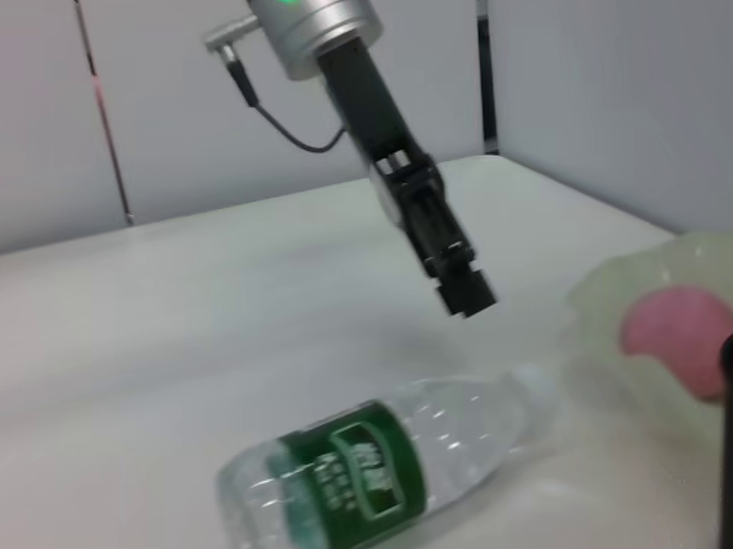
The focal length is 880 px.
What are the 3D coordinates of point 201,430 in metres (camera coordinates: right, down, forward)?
(-0.099, 0.093, 0.533)

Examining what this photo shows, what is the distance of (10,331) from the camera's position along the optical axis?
0.69m

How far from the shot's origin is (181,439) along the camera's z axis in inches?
20.72

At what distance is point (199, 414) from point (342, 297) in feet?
0.57

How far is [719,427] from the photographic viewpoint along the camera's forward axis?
42.8 centimetres

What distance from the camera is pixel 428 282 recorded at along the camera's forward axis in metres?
0.69

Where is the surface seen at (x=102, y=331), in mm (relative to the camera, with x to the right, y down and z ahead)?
(-200, 43, 675)

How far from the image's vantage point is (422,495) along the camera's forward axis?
0.41 meters

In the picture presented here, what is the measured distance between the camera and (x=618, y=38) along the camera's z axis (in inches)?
29.02

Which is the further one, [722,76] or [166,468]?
[722,76]

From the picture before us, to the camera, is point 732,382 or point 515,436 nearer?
point 732,382

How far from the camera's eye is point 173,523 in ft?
1.49

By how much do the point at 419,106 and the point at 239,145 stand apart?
0.20 metres

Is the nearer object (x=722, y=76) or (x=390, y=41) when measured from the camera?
(x=722, y=76)

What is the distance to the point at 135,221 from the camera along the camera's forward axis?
36.26 inches

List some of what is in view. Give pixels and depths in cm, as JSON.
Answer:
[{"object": "bottle", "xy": [370, 469], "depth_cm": 39.2}]

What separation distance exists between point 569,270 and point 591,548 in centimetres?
31.4

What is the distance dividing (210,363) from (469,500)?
0.775 feet
